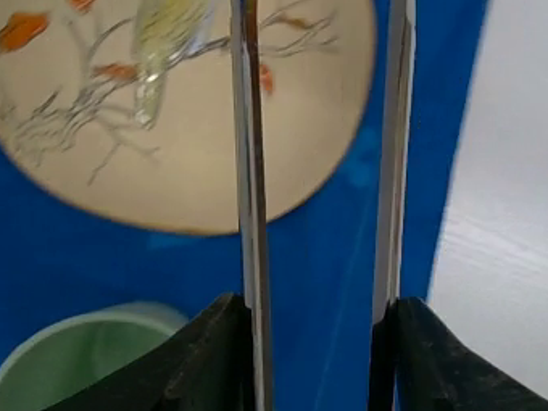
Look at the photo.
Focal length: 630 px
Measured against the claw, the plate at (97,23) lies left.
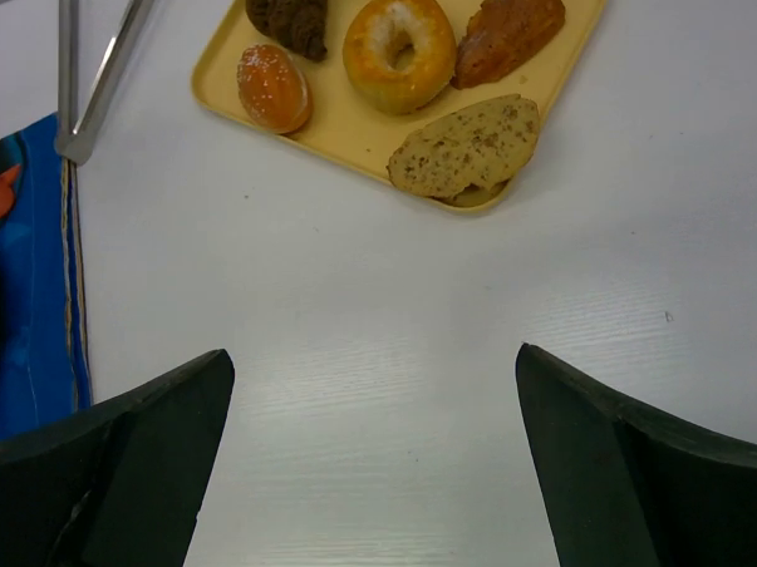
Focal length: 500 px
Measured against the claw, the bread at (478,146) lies right.
